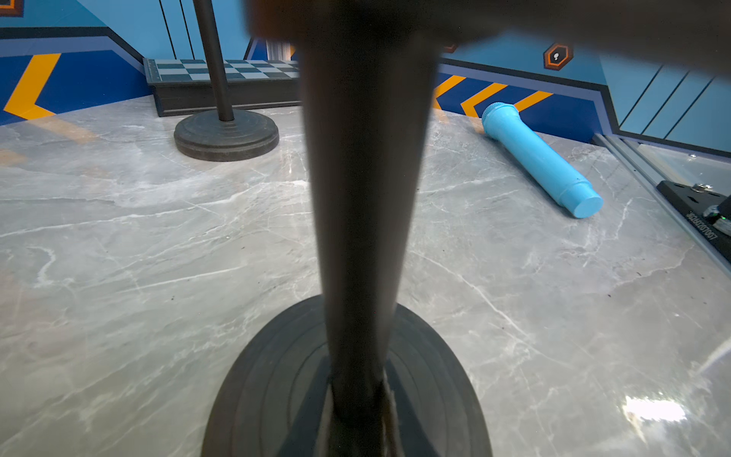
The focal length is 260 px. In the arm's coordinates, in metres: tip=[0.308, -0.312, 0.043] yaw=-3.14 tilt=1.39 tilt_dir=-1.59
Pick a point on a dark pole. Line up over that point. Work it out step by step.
Dark pole: pixel (227, 116)
Spot straight below the gripper: (358, 368)
Offset right in the image ~ -0.151 m
Offset up in the image ~ 0.259 m
Image right, in the arm's axes = (cos(yaw), sin(yaw)) = (cos(-3.14), sin(-3.14)) = (-1.000, -0.002)
Image up, in the arm's axes = (-sin(yaw), cos(yaw)) = (0.002, -1.000)
Move = offset right * image right + offset up * image up = -0.151 * (-1.000, -0.002) + 0.259 * (0.002, -1.000) = (0.152, -0.259) m
Target = tip + move = (0.308, -0.312) + (0.152, -0.259) = (0.460, -0.571) m
Length of the move = sqrt(0.152**2 + (-0.259)**2) = 0.300 m
Lined up before the move (within 0.02 m)? 0.300 >= 0.02, so no
